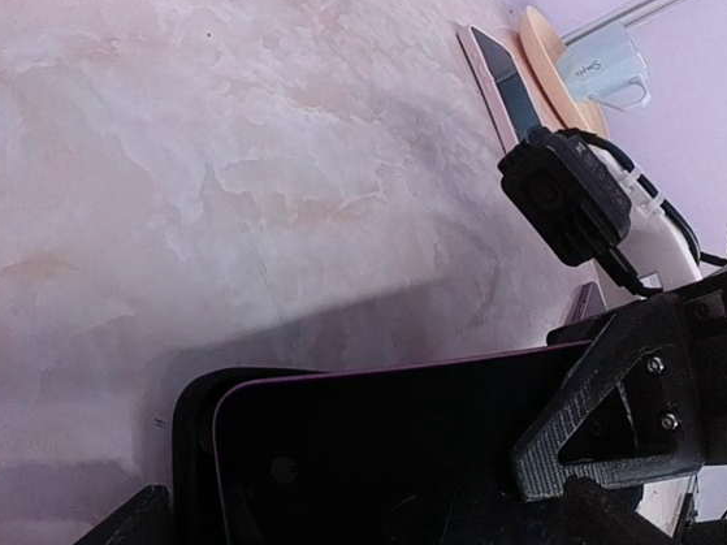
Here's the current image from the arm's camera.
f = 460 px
In the image from the wrist camera, what shift lines the gripper up on the phone located at column 500, row 82?

right by 10.3cm / up by 8.7cm

How far away along the pointing direction is the phone located at column 500, row 82 from the gripper fingertips?

28.2cm

